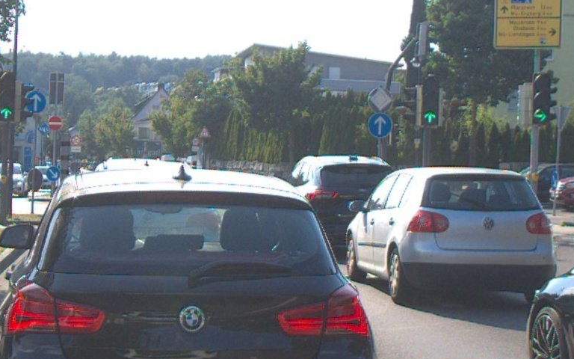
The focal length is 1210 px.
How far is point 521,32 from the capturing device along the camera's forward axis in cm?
2900

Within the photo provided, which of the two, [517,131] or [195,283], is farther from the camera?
[517,131]

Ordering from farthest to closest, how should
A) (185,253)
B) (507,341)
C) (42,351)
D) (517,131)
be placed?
(517,131) → (507,341) → (185,253) → (42,351)

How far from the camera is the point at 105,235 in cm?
618

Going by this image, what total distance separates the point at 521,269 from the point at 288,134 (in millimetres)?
53301

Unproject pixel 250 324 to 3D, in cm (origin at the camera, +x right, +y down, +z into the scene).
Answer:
(-15, 56, 487)

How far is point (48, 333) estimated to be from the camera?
486cm

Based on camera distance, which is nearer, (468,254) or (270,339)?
(270,339)

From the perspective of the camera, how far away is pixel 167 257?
5.27 meters

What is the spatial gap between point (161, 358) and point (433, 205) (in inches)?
339

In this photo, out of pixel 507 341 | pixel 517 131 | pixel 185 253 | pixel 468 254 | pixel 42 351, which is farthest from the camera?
pixel 517 131

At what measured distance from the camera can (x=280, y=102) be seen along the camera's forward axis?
62.2 meters

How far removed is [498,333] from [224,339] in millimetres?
6754

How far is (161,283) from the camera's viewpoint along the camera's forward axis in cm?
480

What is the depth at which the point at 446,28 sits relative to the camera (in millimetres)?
54413

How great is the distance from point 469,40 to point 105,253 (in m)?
50.1

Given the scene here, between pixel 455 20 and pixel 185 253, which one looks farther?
pixel 455 20

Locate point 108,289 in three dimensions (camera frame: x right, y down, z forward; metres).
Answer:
(-0.72, 0.43, 4.82)

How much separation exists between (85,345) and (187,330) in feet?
1.39

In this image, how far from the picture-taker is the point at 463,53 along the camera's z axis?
54.4 m

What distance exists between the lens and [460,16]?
5448cm

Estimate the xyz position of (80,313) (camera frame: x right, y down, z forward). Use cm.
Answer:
(-85, 53, 495)

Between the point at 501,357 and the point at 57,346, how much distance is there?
18.9 ft
